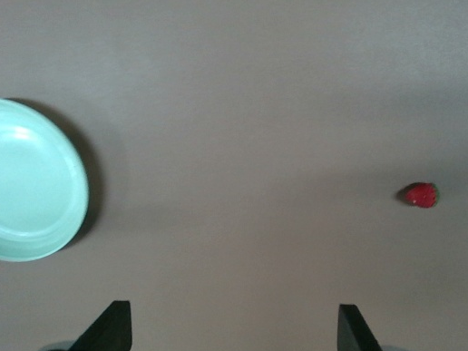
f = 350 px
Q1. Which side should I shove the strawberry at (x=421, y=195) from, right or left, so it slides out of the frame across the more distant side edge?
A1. right

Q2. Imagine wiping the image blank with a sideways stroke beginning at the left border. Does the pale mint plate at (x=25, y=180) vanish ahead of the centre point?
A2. yes

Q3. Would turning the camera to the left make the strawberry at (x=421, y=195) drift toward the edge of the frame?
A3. yes

